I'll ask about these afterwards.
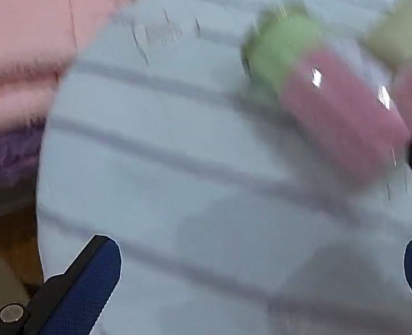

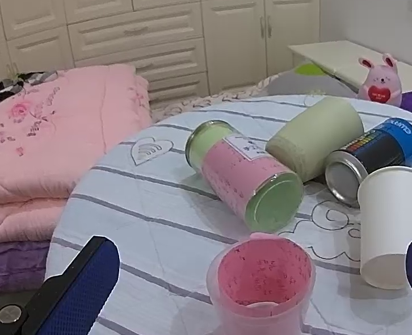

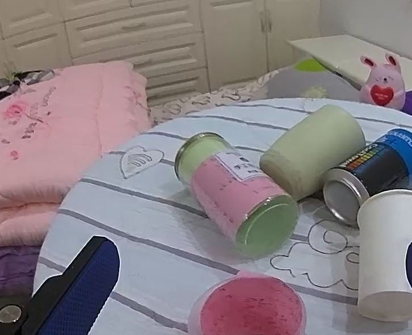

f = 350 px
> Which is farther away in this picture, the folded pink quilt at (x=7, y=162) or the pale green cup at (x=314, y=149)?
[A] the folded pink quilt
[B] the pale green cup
[A] the folded pink quilt
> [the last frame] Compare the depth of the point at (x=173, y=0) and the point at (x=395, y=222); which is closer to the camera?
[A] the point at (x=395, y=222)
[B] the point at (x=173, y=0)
[A] the point at (x=395, y=222)
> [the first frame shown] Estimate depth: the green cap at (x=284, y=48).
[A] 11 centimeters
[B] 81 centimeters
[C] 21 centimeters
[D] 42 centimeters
[C] 21 centimeters
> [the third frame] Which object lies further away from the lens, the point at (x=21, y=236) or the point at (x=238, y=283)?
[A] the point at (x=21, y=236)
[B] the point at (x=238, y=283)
[A] the point at (x=21, y=236)
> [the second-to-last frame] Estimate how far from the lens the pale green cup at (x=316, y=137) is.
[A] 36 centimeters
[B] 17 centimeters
[A] 36 centimeters
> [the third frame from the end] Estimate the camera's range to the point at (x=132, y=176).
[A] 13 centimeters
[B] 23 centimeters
[B] 23 centimeters
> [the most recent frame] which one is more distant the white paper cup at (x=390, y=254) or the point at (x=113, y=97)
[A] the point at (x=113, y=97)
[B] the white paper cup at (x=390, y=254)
[A] the point at (x=113, y=97)
